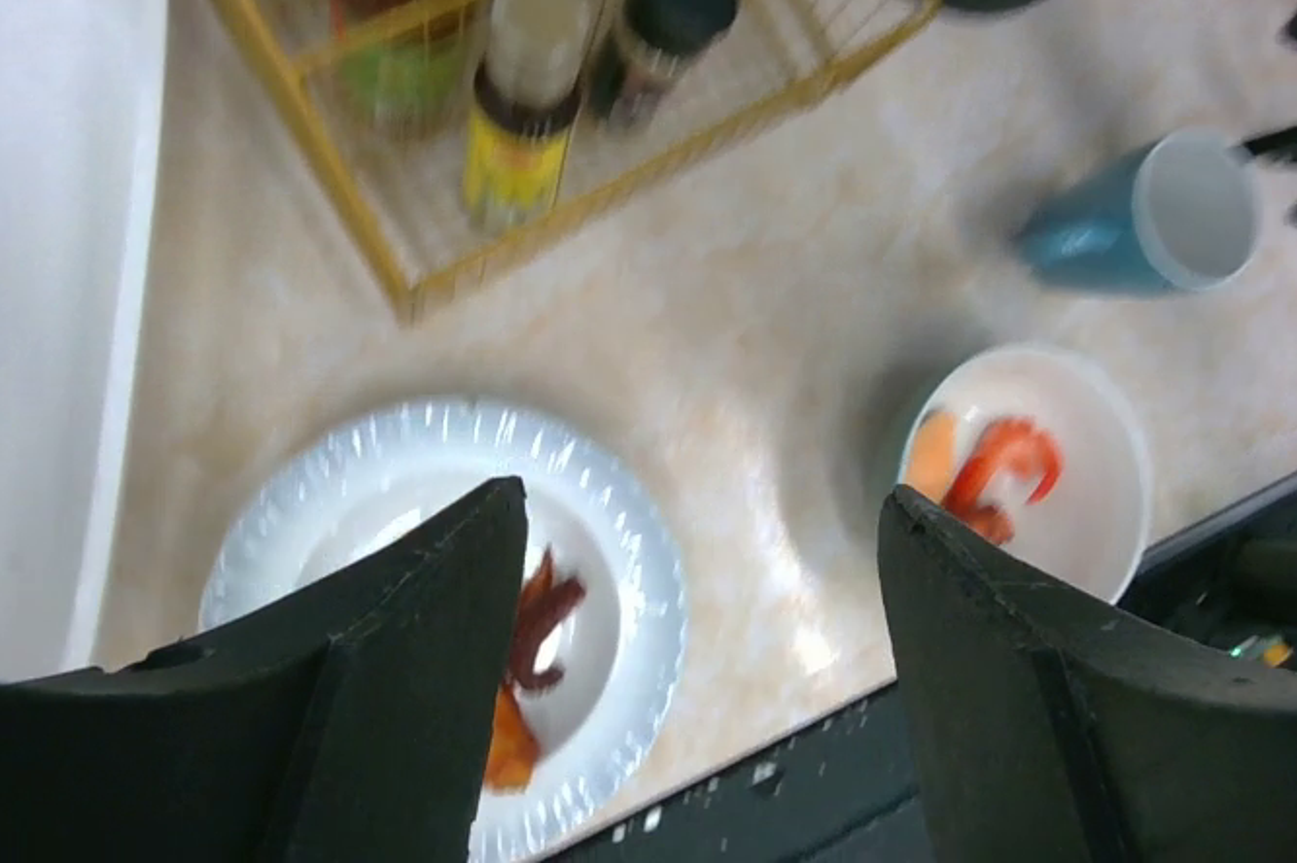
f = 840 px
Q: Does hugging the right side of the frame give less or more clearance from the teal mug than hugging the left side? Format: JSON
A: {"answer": "less"}
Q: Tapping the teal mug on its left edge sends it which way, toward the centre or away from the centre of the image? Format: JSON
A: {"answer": "away from the centre"}
